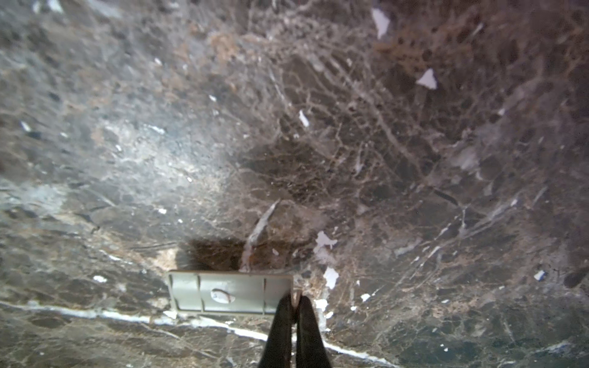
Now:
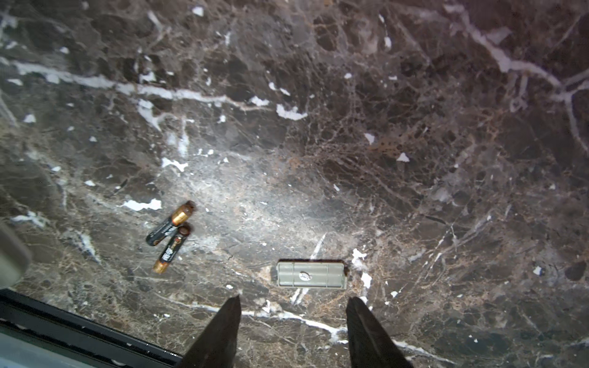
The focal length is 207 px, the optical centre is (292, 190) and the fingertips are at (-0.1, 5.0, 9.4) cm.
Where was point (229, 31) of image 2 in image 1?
out of view
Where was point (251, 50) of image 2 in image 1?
out of view
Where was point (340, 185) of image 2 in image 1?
[312, 116]
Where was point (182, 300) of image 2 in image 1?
[6, 299]
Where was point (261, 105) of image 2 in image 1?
out of view
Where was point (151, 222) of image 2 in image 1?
out of view
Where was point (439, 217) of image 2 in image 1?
[452, 194]
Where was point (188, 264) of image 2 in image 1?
[5, 237]
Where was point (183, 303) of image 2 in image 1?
[9, 302]
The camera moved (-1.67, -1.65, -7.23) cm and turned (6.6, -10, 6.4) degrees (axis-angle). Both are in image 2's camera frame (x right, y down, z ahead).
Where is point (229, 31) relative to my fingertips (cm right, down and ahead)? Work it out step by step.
In image 1: out of view, so can't triangulate
Estimated depth ≈ 13.0 cm
Right of the camera ≈ -4.0 cm
Down from the camera ≈ -9.4 cm
Offset = (right, down, depth) - fingertips = (-4.0, -9.4, 13.0) - (-0.1, 5.0, 9.4) = (-3.9, -14.4, 3.6) cm
Between the fingers? no
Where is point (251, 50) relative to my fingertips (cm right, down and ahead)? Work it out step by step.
In image 1: out of view, so can't triangulate
Estimated depth ≈ 13.3 cm
Right of the camera ≈ -2.6 cm
Down from the camera ≈ -8.5 cm
Offset = (right, down, depth) - fingertips = (-2.6, -8.5, 13.3) - (-0.1, 5.0, 9.4) = (-2.5, -13.5, 3.9) cm
Between the fingers? no
